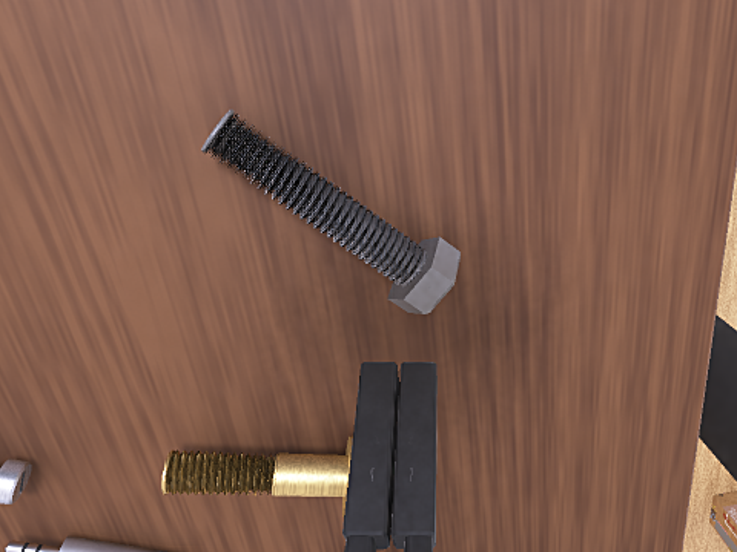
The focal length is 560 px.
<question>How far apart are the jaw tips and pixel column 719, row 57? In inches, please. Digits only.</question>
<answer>4</answer>
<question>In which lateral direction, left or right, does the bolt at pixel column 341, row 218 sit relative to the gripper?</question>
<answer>left</answer>
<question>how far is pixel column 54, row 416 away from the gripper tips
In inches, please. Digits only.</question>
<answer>4</answer>
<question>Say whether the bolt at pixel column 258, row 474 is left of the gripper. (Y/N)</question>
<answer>Y</answer>
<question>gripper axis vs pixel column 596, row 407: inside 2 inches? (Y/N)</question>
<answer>N</answer>
